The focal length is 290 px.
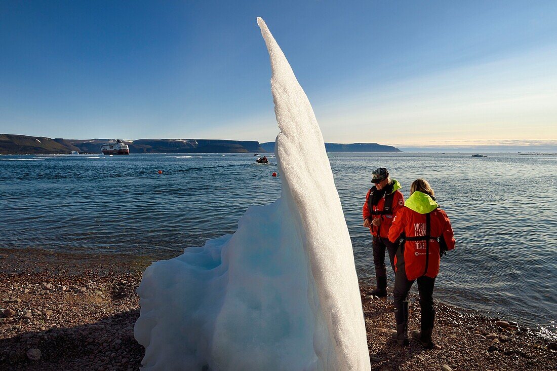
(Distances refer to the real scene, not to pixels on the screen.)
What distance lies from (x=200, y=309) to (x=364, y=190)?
23.8m

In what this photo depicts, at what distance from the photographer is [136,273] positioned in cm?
782

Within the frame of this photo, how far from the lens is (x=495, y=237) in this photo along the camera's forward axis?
11531 mm

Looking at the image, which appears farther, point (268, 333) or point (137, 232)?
point (137, 232)

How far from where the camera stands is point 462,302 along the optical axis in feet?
21.4

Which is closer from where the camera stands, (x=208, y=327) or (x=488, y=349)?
(x=208, y=327)

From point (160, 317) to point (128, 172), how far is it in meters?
50.2

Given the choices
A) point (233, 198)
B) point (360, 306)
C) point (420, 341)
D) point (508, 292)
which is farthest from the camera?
point (233, 198)

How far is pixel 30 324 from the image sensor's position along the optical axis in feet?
15.0

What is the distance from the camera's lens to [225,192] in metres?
25.1

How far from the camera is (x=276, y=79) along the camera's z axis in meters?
2.07

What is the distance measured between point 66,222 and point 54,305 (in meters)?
10.1

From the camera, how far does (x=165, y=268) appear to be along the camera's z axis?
3578mm

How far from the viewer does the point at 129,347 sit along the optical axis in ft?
13.4

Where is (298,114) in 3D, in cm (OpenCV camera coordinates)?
(16, -56, 230)

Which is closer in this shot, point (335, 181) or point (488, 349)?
point (488, 349)

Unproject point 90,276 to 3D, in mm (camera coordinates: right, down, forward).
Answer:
(-4837, 2343, 7598)

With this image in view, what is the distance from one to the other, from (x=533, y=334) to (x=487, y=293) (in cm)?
172

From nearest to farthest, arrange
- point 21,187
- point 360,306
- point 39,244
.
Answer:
1. point 360,306
2. point 39,244
3. point 21,187

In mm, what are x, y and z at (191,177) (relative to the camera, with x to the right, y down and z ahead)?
(-11653, -1047, 39312)

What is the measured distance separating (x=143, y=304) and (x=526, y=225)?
1632 cm

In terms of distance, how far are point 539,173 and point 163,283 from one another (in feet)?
192

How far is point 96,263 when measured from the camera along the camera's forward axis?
864 cm
